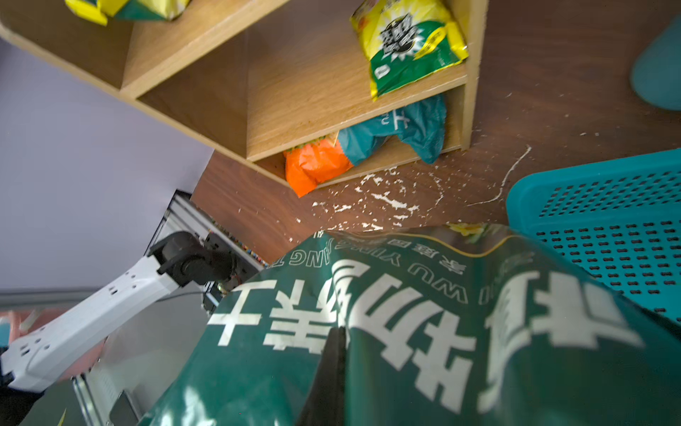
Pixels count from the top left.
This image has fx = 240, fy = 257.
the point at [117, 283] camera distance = 40 centimetres
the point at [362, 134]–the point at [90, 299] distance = 49 centimetres
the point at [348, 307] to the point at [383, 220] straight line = 33 centimetres
